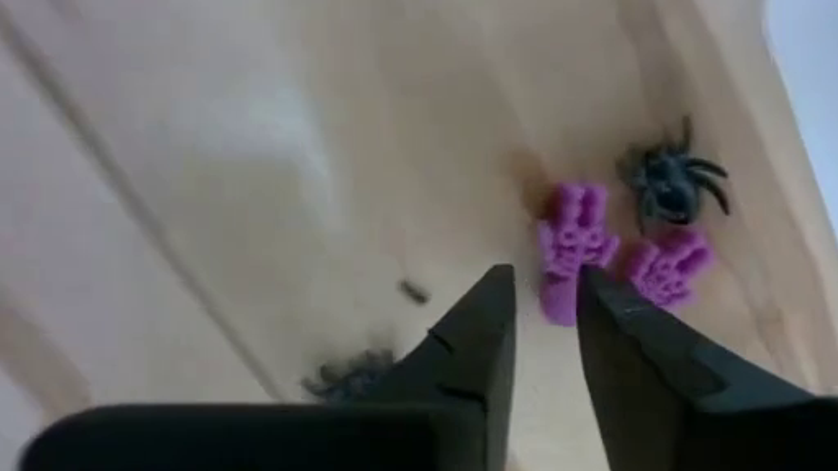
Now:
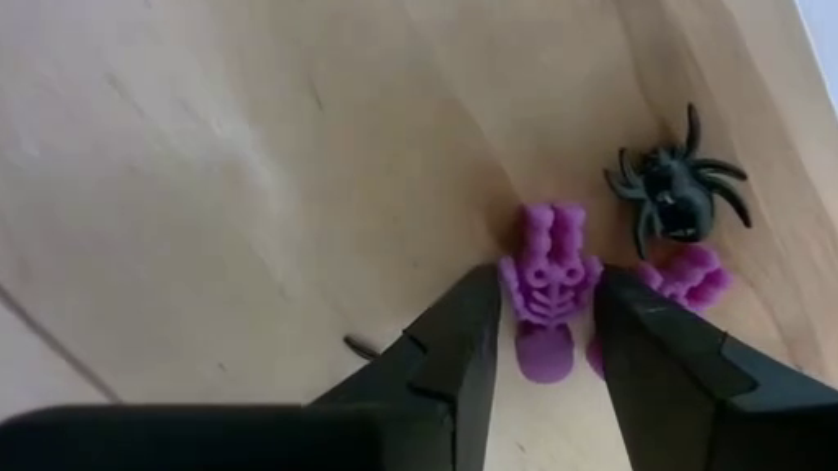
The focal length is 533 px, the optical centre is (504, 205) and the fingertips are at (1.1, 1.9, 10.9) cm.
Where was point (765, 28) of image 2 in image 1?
[745, 61]
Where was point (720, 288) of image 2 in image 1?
[704, 263]
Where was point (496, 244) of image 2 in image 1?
[530, 215]
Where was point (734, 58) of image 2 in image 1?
[720, 81]
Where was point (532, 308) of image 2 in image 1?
[561, 262]
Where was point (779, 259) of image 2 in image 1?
[752, 243]
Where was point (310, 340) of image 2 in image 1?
[374, 284]
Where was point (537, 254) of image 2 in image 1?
[568, 220]
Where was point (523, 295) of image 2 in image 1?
[555, 251]
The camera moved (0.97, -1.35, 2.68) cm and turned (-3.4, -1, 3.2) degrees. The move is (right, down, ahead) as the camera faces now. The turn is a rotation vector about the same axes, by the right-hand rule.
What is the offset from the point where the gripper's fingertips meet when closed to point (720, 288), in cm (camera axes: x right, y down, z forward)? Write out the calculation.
Same point in image 1: (704, 263)
Lens distortion: small
Without the rotation = (704, 263) rotated by (3.4, 1, -3.2) degrees = (716, 220)
Disparity in y = 220 - 288 = -68 px
Pixels from centre = 220 - 205 = 15 px
Depth = (focal length * move down - pixels from centre * move ahead) / disparity = (533 * (-1.35) - 15 * 2.68) / (-68) = (-719.55 - 40.2) / (-68) = -759.75 / (-68) = 11.2 cm
Right of the camera = (x - centre x) * depth / focal length = (720 - 504) * 11.2 / 533 = 4.5 cm
Down from the camera = (y - centre y) * depth / focal length = (288 - 205) * 11.2 / 533 = 1.7 cm
From the fingertips = (right, down, depth) - fingertips = (4.5, 1.7, 11.2) - (1.1, 1.9, 10.9) = (3.4, -0.2, 0.3) cm
Between the fingers? maybe
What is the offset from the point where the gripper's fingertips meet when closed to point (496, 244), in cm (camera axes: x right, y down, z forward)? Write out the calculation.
Same point in image 1: (530, 215)
Lens distortion: small
Without the rotation = (530, 215) rotated by (3.4, 1, -3.2) degrees = (539, 182)
Disparity in y = 182 - 244 = -62 px
Pixels from centre = 182 - 205 = -23 px
Depth = (focal length * move down - pixels from centre * move ahead) / disparity = (533 * (-1.35) - (-23) * 2.68) / (-62) = (-719.55 - (-61.64)) / (-62) = -657.91 / (-62) = 10.6 cm
Right of the camera = (x - centre x) * depth / focal length = (496 - 504) * 10.6 / 533 = -0.2 cm
Down from the camera = (y - centre y) * depth / focal length = (244 - 205) * 10.6 / 533 = 0.8 cm
From the fingertips = (right, down, depth) - fingertips = (-0.2, 0.8, 10.6) - (1.1, 1.9, 10.9) = (-1.3, -1.1, -0.3) cm
Between the fingers? maybe
